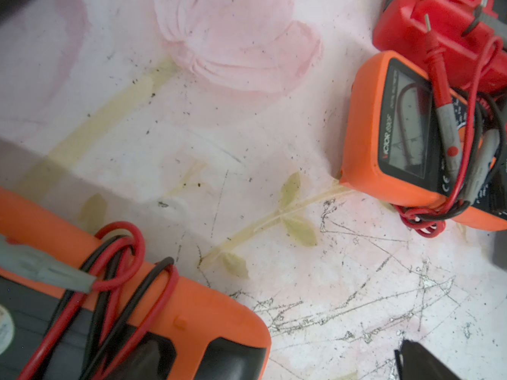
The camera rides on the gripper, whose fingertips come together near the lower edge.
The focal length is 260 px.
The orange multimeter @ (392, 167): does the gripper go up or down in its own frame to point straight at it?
The gripper should go up.
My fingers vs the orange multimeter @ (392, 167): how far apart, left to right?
Looks like 6.6 cm right.
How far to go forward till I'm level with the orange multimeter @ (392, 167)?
8.3 cm more.
